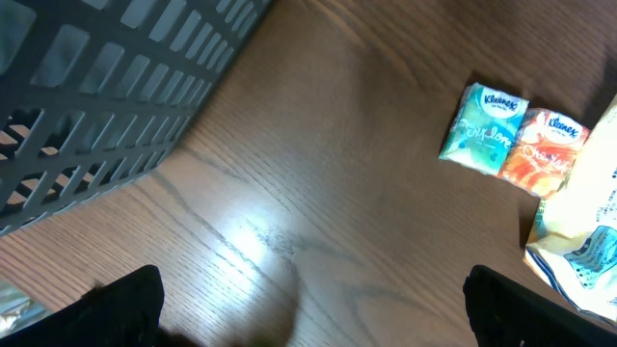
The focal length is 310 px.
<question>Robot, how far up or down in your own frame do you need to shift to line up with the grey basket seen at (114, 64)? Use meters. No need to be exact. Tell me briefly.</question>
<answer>0.05 m up relative to the gripper axis.</answer>
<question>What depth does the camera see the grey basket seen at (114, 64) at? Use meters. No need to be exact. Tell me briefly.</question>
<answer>Somewhere near 0.15 m.</answer>
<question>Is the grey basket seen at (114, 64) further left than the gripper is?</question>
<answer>Yes.</answer>
